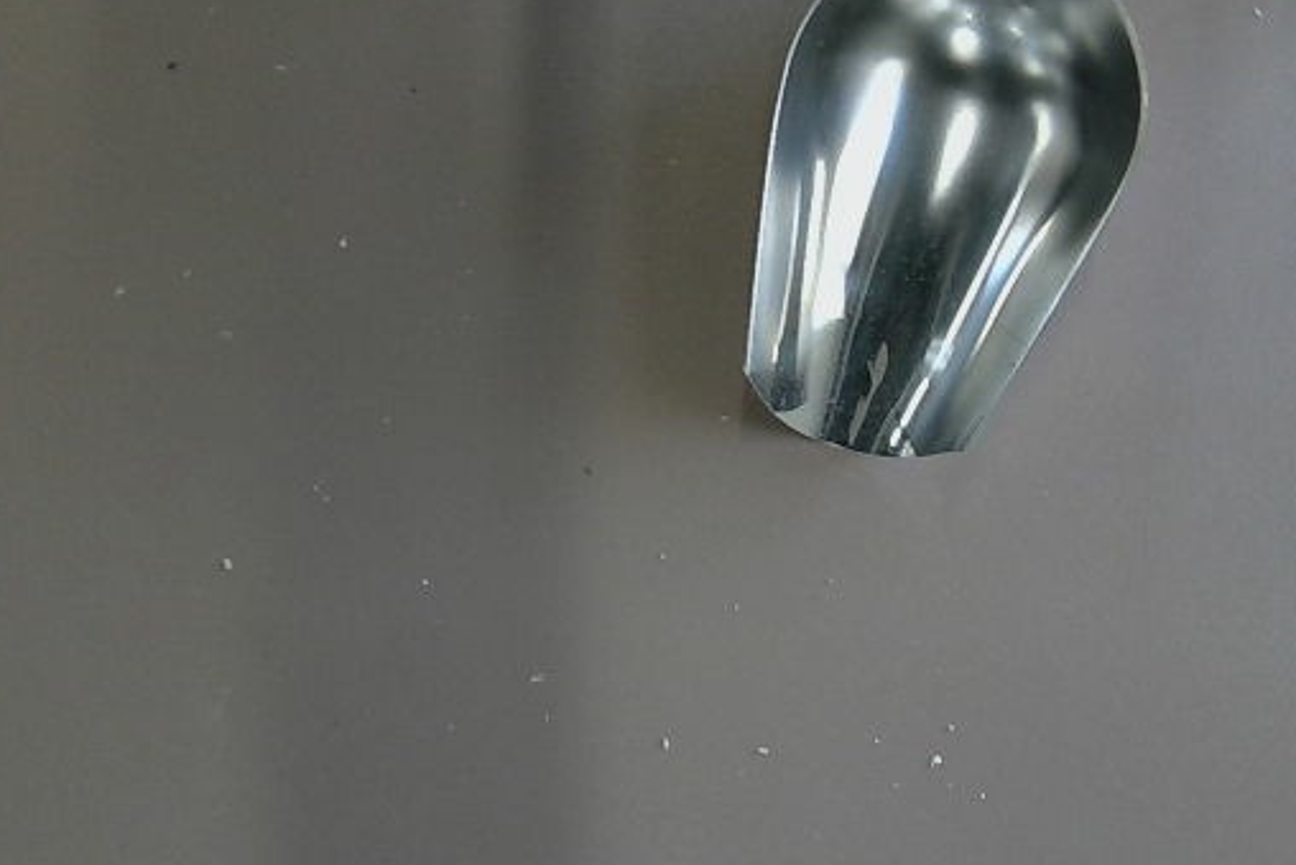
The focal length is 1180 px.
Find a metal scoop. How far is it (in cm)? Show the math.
Pixel: (963, 103)
Edges: (786, 68), (1132, 155)
Size in the image = √((1132 − 786)² + (155 − 68)²) = 357 px
True size ≈ 9.5 cm
Depth = focal length × true size / size in the image = 1180 × 9.5 / 357 = 31.4 cm
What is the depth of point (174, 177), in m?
0.340
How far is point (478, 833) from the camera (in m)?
0.345
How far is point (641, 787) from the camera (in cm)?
34.7
